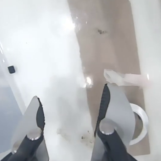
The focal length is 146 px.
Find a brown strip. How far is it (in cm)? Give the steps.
Location: (102, 21)
Edges: (79, 44), (134, 33)
Span in the image = √((134 - 79)² + (44 - 33)²) = 56 px
Real span ≈ 5.6 cm
Distance from the camera = focal length × real span / span in the image = 146 × 5.6 / 56 = 14.6 cm
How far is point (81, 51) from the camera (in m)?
0.153
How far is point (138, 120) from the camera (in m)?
0.162
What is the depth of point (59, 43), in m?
0.155
